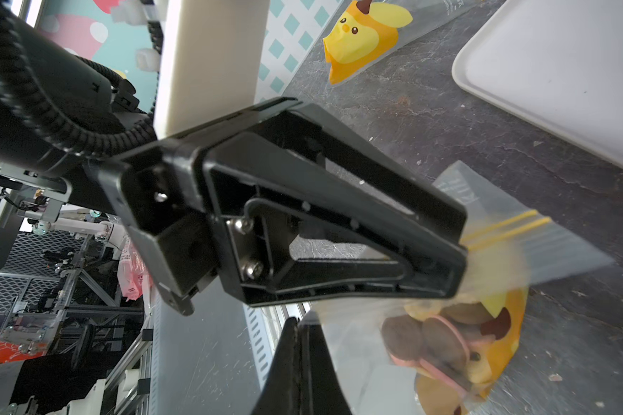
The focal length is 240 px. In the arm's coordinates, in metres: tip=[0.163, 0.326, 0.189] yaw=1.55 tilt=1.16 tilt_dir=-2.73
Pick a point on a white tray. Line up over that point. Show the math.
White tray: pixel (553, 59)
Going straight down, the gripper lands at: (440, 343)
Gap right in the picture: about 0.151 m
Gap up in the picture: about 0.204 m
Picture right, in the arm's axes = (cos(yaw), sin(yaw)) = (cos(1.55), sin(1.55)) = (0.021, 1.000)
Picture up, in the arm's axes = (-sin(yaw), cos(yaw)) = (-1.000, 0.021)
Move = gap right * picture right + gap up * picture up = 0.151 * (0.021, 1.000) + 0.204 * (-1.000, 0.021) = (-0.201, 0.155) m
Target = tip + move = (0.163, 0.326) + (-0.201, 0.155) = (-0.038, 0.481) m
Length of the move = sqrt((-0.201)^2 + 0.155^2) = 0.254 m
Lined up already (within 0.02 m)? 0.254 >= 0.02, so no
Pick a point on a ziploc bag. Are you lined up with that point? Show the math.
Ziploc bag: pixel (383, 21)
Going straight down, the gripper lands at: (440, 343)
Gap right in the picture: about 0.043 m (as if seen from straight overhead; perspective puts the point's pixel left of the landing spot)
Gap up in the picture: about 0.320 m
Picture right, in the arm's axes = (cos(yaw), sin(yaw)) = (cos(1.55), sin(1.55)) = (0.021, 1.000)
Picture up, in the arm's axes = (-sin(yaw), cos(yaw)) = (-1.000, 0.021)
Move = gap right * picture right + gap up * picture up = 0.043 * (0.021, 1.000) + 0.320 * (-1.000, 0.021) = (-0.319, 0.050) m
Target = tip + move = (0.163, 0.326) + (-0.319, 0.050) = (-0.156, 0.376) m
Length of the move = sqrt((-0.319)^2 + 0.050^2) = 0.323 m
Lined up (within 0.02 m)? 0.323 >= 0.02, so no
